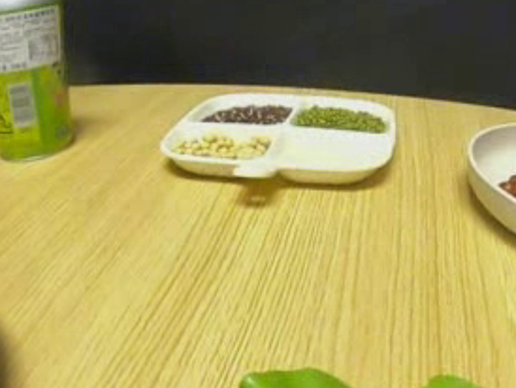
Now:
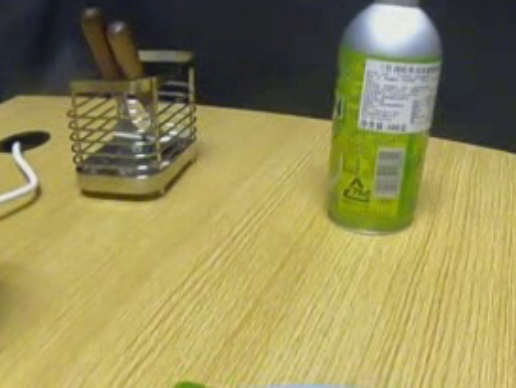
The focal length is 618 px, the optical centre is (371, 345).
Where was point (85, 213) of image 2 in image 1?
out of view
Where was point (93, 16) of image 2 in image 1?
out of view
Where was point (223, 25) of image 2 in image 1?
out of view
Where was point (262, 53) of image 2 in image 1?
hidden
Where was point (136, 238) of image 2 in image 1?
out of view
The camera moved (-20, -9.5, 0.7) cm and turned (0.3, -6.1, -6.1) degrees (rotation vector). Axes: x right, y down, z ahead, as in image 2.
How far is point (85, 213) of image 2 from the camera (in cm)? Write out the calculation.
Same point in image 1: out of view, so can't triangulate
Depth by eye ~ 40.2 cm
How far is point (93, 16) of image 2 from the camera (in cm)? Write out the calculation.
Same point in image 1: out of view, so can't triangulate
Depth by eye ~ 27.1 cm
